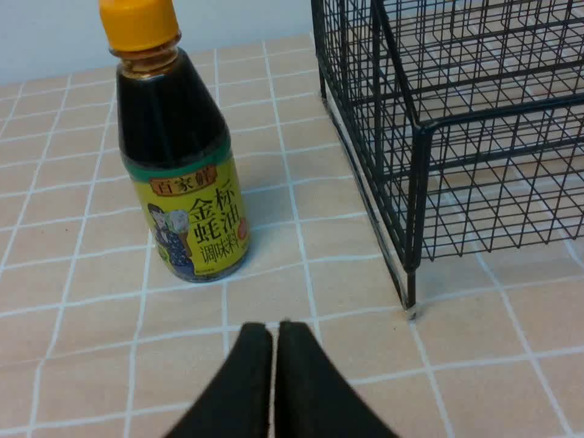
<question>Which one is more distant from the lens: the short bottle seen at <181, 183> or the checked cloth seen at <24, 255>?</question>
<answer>The checked cloth</answer>
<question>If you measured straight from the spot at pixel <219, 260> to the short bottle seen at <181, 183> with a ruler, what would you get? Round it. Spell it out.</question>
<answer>Six centimetres</answer>
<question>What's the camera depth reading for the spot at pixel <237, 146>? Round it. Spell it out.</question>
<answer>Forty-two centimetres</answer>
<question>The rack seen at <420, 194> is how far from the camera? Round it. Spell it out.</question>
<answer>Twenty-two centimetres</answer>
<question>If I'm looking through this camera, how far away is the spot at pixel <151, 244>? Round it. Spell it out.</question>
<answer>Thirty-five centimetres</answer>
